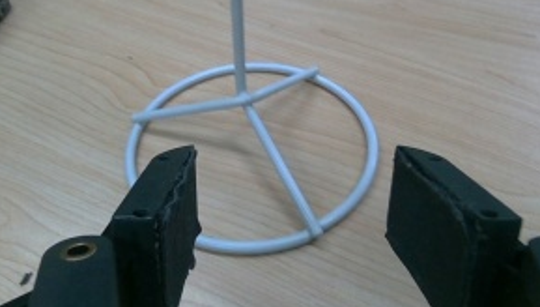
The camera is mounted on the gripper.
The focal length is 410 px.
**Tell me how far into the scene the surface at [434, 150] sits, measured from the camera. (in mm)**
220 mm

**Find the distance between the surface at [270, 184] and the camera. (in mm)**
207 mm

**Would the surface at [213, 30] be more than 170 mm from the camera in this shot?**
yes

